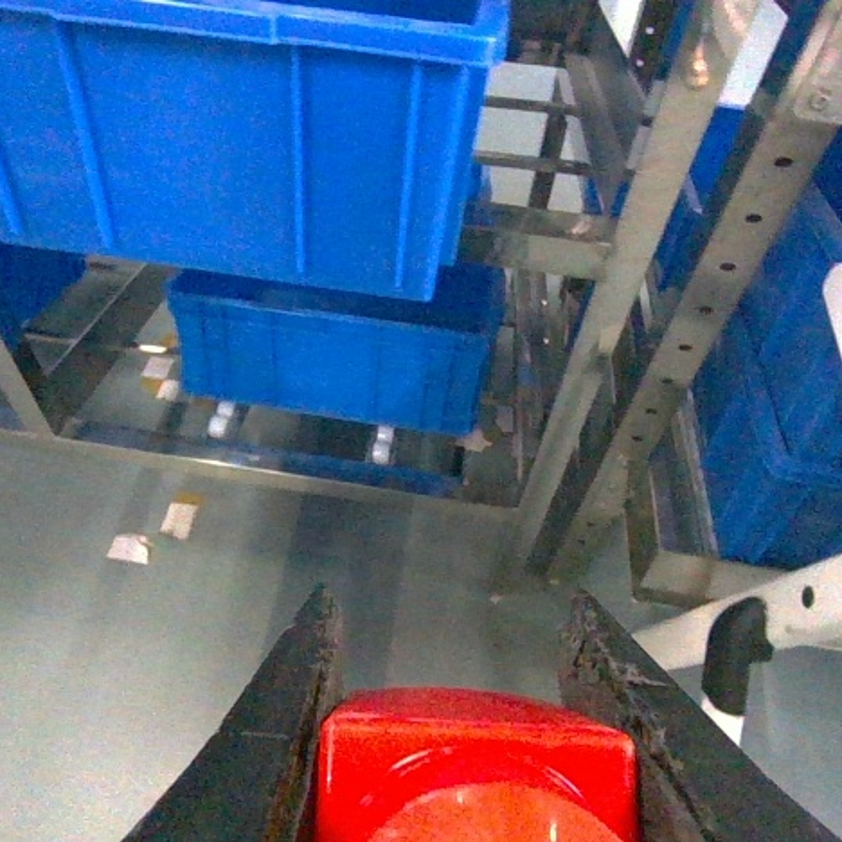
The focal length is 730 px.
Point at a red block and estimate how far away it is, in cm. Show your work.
Pixel: (432, 774)
Opposite edges: (319, 776), (635, 776)
Size in pixels = 635 − 319 = 316 px
Physical size ≈ 3.2 cm
Distance from the camera = focal length × physical size ÷ size in pixels = 730 × 3.2 ÷ 316 = 7.4 cm
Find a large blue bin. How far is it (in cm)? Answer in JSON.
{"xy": [281, 143], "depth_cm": 42.1}
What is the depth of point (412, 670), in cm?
104.5
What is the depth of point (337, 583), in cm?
112.7
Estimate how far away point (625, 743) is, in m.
0.074
